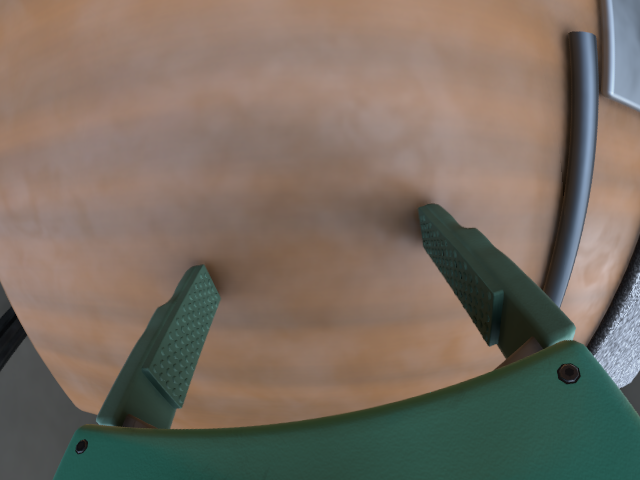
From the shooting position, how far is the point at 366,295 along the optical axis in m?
0.161

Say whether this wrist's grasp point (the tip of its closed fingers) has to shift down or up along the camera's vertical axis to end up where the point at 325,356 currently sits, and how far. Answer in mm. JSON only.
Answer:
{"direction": "down", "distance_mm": 63}

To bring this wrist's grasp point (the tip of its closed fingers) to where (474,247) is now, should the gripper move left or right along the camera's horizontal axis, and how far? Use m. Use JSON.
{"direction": "right", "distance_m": 0.055}

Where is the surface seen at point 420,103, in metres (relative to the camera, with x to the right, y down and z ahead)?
(0.043, -0.058, 0.120)

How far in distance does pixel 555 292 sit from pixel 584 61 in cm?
13.4

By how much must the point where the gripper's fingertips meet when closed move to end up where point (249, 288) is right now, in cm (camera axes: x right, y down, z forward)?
(-3.3, 1.7, 1.0)

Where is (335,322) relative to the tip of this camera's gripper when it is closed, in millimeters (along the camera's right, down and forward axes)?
(12, 38, 22)

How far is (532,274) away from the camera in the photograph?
0.162 m

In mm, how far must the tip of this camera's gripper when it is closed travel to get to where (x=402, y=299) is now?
57

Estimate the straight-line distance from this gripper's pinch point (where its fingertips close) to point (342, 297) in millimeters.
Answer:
31

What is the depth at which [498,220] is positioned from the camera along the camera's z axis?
14.5cm

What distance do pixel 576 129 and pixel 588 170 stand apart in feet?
0.073

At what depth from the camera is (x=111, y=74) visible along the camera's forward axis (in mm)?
106

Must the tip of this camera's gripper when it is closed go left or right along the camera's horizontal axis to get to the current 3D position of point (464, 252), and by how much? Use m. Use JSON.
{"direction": "right", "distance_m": 0.051}

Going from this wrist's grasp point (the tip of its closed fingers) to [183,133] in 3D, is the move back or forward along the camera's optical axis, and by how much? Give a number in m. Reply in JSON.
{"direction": "back", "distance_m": 0.025}

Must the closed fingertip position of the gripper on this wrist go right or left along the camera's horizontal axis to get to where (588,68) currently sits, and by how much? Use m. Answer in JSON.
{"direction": "right", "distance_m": 0.135}

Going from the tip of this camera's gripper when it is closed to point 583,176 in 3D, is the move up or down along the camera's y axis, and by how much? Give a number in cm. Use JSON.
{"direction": "up", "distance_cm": 4.1}

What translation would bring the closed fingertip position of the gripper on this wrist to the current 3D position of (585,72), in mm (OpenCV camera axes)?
(134, -90, -49)

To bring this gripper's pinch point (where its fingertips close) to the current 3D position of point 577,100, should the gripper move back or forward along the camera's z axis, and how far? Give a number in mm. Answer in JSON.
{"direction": "back", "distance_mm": 38}
